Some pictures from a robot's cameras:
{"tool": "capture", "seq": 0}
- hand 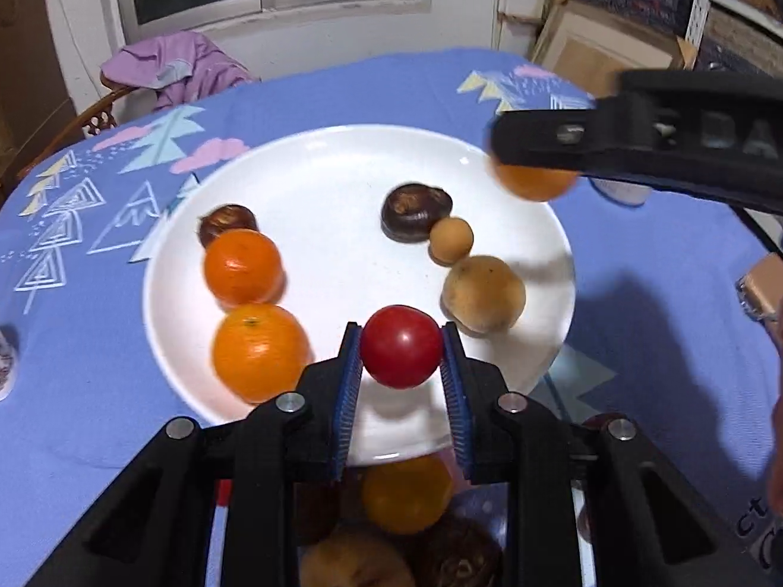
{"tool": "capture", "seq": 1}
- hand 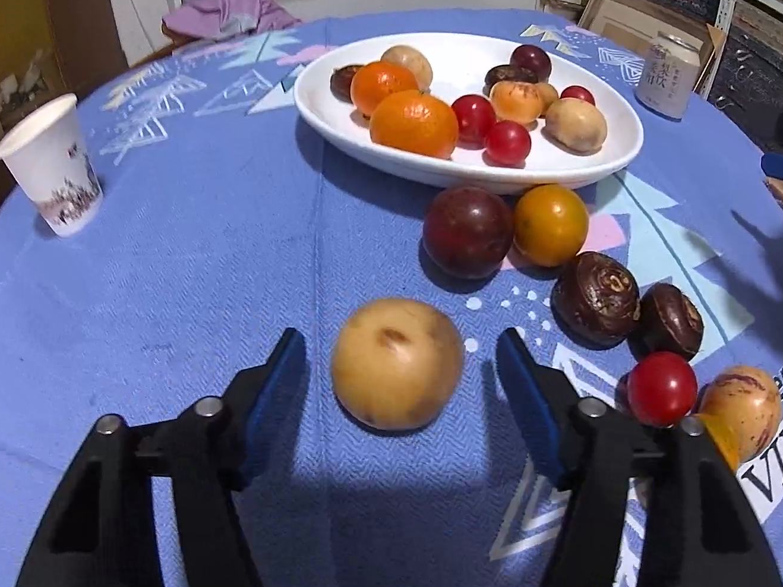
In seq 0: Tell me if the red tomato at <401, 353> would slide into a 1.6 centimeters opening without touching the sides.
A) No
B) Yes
A
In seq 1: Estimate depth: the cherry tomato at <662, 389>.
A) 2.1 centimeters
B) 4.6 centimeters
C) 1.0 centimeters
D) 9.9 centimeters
D
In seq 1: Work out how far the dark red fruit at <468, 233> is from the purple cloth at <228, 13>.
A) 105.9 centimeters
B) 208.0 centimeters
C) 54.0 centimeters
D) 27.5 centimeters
A
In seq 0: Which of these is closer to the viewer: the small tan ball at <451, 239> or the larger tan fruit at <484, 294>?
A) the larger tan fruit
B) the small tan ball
A
